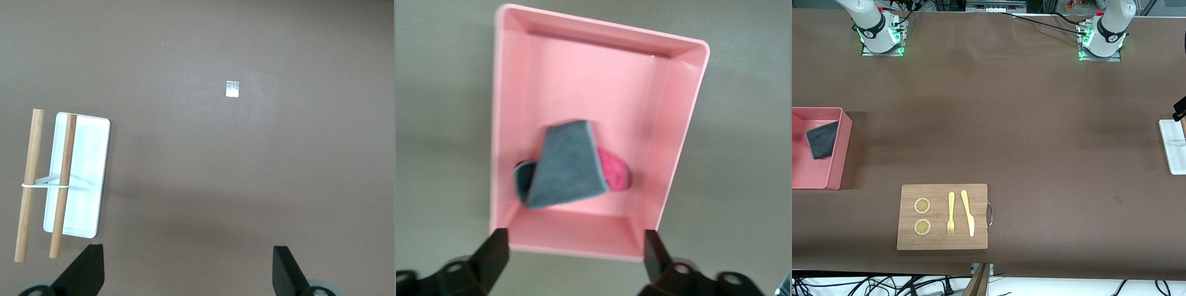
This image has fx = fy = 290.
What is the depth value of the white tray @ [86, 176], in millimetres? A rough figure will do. 576 mm
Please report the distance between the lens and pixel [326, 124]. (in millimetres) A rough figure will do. 550 mm
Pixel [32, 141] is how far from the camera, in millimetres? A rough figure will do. 446 mm
